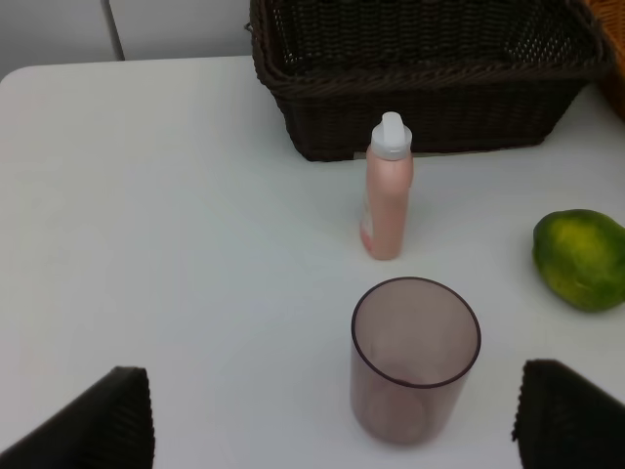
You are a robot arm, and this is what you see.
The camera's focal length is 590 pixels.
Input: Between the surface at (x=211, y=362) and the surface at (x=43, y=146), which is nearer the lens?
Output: the surface at (x=211, y=362)
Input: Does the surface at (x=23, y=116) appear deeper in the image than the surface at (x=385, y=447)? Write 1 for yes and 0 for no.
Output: 1
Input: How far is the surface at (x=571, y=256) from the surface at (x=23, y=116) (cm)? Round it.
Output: 51 centimeters
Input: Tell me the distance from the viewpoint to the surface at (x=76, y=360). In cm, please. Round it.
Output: 41 centimeters
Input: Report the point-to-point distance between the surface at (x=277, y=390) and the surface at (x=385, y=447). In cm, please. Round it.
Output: 8 centimeters
